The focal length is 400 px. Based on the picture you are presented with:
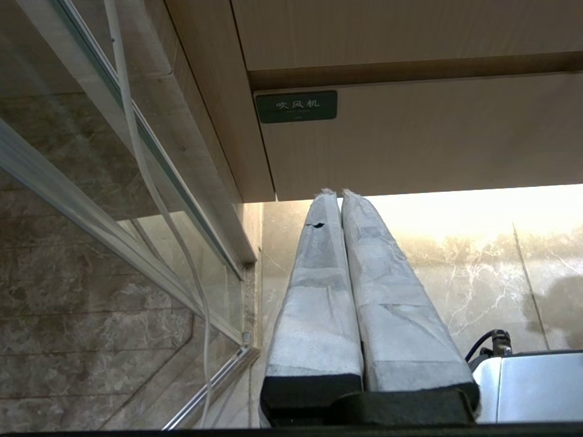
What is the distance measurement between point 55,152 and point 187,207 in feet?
0.79

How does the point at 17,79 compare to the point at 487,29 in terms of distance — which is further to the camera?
the point at 487,29

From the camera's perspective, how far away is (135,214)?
1.049ft

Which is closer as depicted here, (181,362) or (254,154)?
(254,154)

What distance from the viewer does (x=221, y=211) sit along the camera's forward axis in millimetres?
574

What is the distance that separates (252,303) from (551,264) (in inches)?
23.00

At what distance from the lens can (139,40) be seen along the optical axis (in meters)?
0.30

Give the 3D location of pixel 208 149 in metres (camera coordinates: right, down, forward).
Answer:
(-0.093, -0.077, 0.441)

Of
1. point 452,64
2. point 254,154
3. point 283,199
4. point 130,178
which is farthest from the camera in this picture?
point 283,199

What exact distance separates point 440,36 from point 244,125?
0.775ft

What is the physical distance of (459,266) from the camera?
74.2 centimetres

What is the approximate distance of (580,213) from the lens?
2.523 feet

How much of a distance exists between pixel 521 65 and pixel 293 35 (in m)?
0.24

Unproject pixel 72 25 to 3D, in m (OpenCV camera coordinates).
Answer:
(-0.138, -0.122, 0.249)

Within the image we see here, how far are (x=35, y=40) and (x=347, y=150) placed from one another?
37.8cm

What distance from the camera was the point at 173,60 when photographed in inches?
13.40

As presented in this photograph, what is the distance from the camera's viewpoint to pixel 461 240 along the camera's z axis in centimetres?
76.2

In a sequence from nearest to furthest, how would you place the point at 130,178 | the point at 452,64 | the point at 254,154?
the point at 130,178 < the point at 452,64 < the point at 254,154

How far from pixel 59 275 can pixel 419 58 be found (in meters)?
0.76

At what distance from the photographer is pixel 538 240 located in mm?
753

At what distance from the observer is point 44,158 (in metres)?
0.21

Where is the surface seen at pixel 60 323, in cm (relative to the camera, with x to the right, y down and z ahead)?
(-43.7, 19.9, 73.8)

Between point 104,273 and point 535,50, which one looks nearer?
point 535,50
